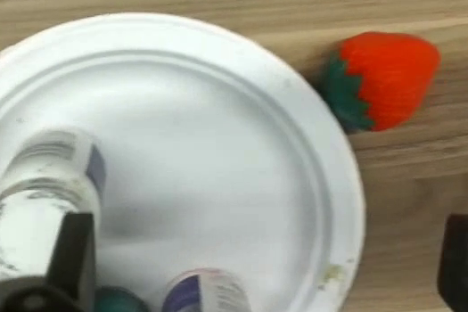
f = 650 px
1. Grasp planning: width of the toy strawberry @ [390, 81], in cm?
4.6 cm
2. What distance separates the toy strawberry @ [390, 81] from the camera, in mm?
274 mm
